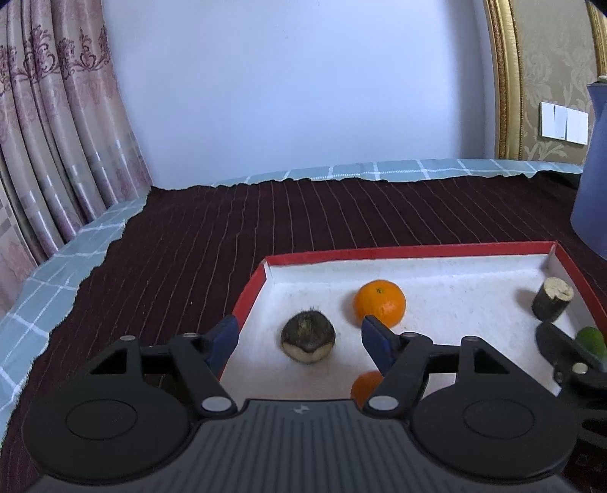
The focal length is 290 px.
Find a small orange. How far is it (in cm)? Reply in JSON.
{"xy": [380, 298], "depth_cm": 20.8}
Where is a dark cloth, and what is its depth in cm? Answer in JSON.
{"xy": [182, 262], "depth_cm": 36.1}
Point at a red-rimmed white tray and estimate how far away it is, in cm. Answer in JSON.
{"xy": [460, 290], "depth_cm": 23.2}
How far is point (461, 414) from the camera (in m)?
0.050
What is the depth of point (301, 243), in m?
0.345
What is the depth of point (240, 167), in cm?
90.3
